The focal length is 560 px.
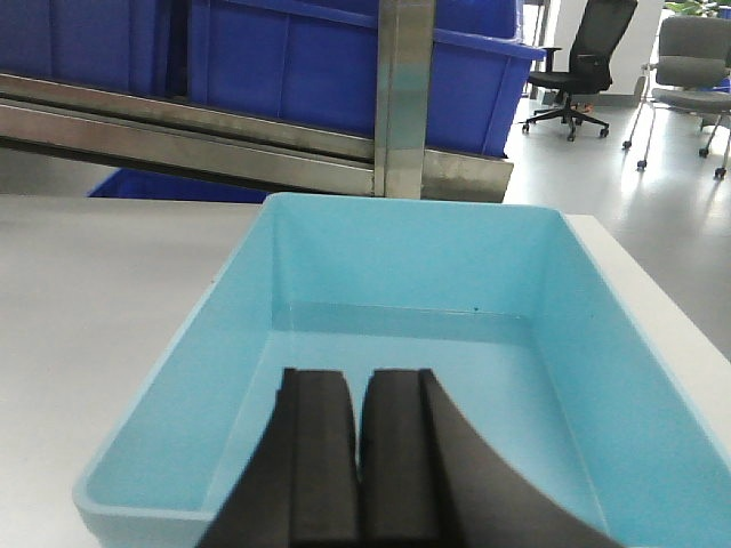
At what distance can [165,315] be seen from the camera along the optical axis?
19.12 inches

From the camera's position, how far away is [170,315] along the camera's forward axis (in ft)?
1.589

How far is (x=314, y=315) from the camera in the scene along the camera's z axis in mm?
491

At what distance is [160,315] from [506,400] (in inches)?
11.50

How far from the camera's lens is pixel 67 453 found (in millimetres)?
345

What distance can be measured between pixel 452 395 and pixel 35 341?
1.067 ft

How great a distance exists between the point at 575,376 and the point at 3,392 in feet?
1.278

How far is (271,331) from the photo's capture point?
0.467 m

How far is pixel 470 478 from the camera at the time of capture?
76 mm

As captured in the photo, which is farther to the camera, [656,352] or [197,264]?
[197,264]

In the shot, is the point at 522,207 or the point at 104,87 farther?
the point at 104,87

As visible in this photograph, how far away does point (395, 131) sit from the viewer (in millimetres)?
743

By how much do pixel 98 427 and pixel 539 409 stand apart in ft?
0.965

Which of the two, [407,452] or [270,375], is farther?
[270,375]

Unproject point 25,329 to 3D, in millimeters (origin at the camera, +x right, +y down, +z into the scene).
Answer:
(-274, 61, 461)

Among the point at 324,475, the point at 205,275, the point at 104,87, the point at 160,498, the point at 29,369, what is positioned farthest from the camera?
the point at 104,87

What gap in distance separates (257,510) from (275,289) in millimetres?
415

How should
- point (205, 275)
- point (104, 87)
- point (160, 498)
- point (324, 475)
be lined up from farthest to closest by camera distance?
point (104, 87) > point (205, 275) > point (160, 498) > point (324, 475)

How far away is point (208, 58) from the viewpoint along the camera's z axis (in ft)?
2.368

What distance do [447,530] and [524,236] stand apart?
1.383 ft

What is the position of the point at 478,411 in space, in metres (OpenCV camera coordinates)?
(0.078, 0.109, 0.391)

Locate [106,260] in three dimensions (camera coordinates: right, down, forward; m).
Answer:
(-0.259, 0.006, 0.570)

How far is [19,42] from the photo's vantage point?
692mm
